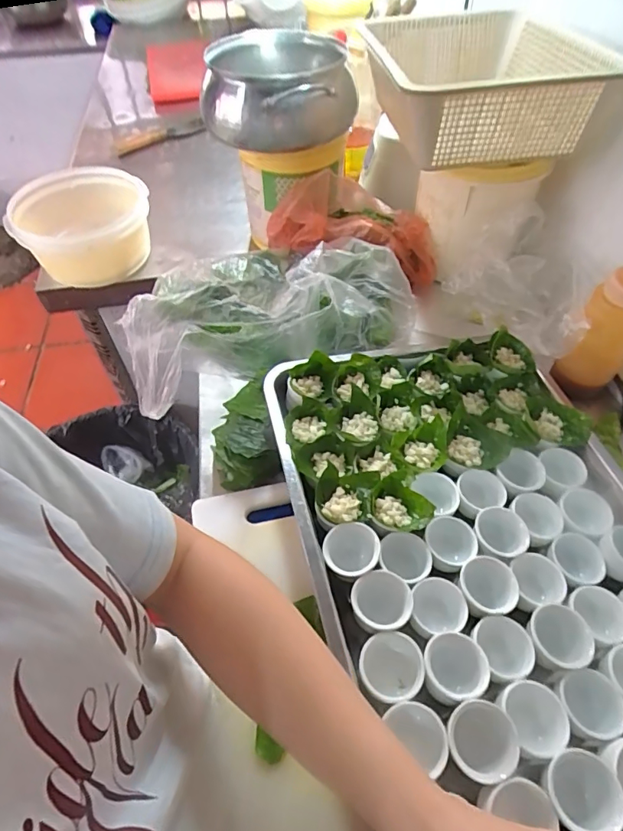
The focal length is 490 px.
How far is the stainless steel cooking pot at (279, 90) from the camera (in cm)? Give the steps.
Endpoints: (200, 98), (358, 98)
Actual size: about 23.2 cm
Size in pixels = 358 - 200 = 158 px
Depth = focal length * actual size / size in pixels = 490 * 23.2 / 158 = 71.9 cm
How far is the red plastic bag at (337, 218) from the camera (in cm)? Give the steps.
Endpoints: (270, 215), (436, 263)
Actual size: about 26.5 cm
Size in pixels = sqrt((436 - 270)^2 + (263 - 215)^2) = 173 px
Depth = focal length * actual size / size in pixels = 490 * 26.5 / 173 = 75.1 cm
